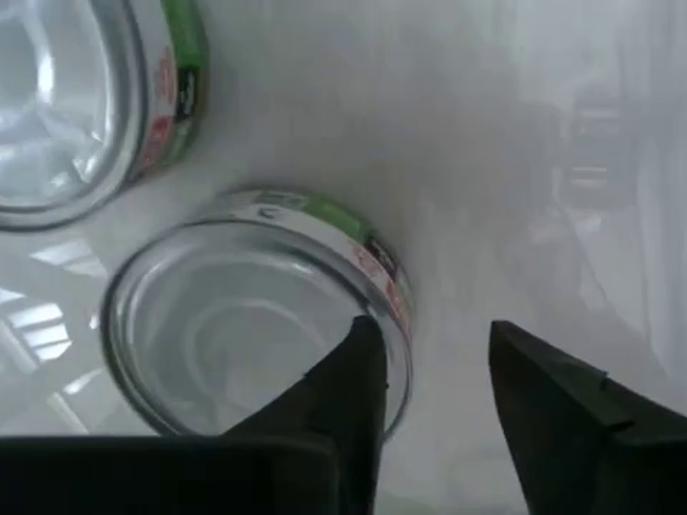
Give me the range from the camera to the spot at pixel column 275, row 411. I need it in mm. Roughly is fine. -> 66mm from the camera.
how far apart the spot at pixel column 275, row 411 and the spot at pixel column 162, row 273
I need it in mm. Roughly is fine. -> It's about 63mm.
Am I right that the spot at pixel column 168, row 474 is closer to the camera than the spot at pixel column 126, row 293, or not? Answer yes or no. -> yes
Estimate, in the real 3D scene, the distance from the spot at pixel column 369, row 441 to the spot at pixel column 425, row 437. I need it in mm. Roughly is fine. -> Just about 94mm.
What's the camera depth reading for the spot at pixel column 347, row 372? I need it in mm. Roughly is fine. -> 78mm or so.
